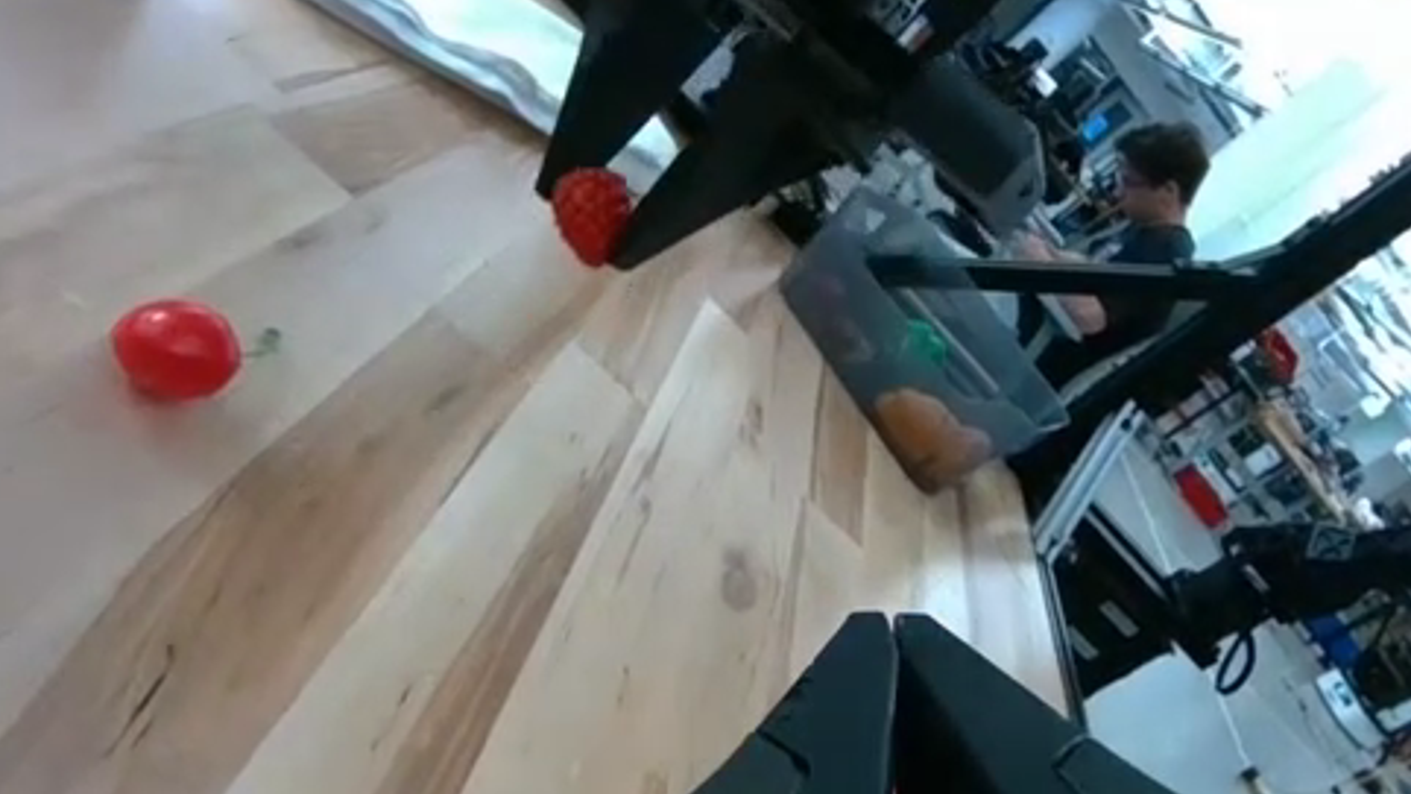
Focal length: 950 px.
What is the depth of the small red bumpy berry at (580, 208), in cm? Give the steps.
True span ≈ 2.0 cm
Endpoints: (554, 194), (621, 230)
Span in pixels = √((621 - 554)² + (230 - 194)²) = 76 px
Depth = focal length · true span / span in pixels = 950 · 2.0 / 76 = 25.0 cm
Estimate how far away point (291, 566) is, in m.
0.232
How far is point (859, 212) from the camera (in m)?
0.642
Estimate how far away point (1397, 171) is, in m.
0.654
